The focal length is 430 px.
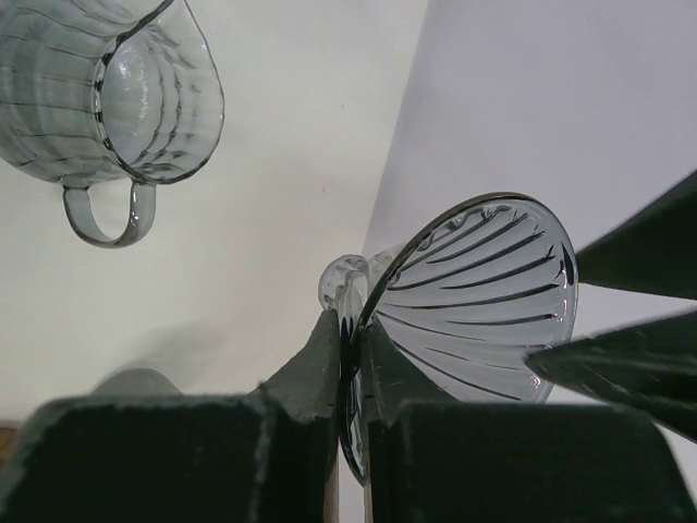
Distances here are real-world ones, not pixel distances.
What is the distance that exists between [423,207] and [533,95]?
22.7cm

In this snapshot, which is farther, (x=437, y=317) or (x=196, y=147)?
(x=196, y=147)

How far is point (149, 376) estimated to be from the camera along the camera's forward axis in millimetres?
372

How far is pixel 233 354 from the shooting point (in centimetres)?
48.5

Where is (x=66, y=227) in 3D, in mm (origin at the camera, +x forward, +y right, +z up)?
(280, -183, 19)

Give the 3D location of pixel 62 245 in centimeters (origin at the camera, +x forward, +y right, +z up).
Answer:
(28.0, -18.7, 0.7)

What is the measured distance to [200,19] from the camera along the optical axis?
0.324m

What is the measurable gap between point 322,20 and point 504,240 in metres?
0.391

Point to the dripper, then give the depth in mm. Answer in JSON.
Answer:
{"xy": [479, 289], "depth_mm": 166}

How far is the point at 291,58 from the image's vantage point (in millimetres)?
423

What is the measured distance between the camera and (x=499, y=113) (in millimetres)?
639

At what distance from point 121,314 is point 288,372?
0.300m

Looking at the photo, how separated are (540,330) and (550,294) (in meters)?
0.015

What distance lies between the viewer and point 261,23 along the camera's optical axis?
376 mm

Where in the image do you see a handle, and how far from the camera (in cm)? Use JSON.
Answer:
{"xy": [143, 211], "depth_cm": 23.4}

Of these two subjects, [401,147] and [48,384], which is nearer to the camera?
[48,384]

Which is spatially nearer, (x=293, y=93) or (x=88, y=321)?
(x=88, y=321)

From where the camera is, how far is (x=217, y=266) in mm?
417

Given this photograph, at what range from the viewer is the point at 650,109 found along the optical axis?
1.823 ft
